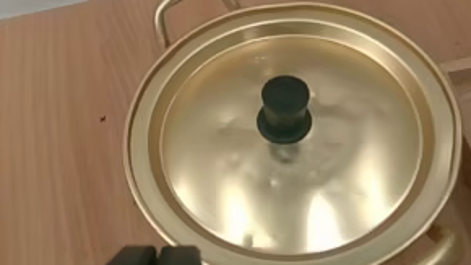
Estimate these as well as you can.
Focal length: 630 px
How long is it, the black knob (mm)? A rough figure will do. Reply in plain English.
I'd say 34 millimeters.
